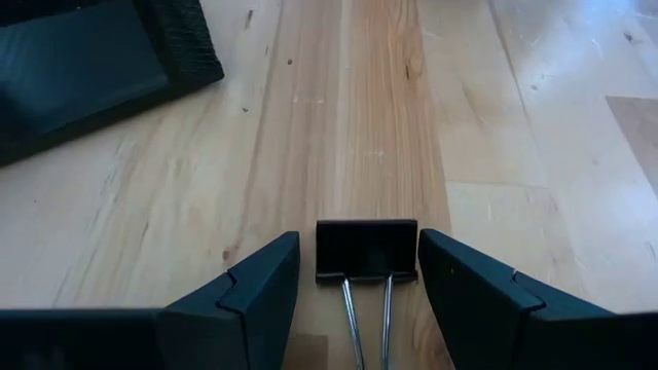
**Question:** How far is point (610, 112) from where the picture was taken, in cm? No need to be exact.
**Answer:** 16 centimetres

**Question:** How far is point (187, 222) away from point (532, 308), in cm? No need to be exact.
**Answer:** 11 centimetres

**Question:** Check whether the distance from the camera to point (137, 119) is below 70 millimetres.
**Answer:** no

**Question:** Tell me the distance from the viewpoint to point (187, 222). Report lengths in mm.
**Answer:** 119 millimetres

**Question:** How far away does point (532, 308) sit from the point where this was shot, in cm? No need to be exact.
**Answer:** 6 centimetres

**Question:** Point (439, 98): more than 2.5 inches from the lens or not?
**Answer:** yes

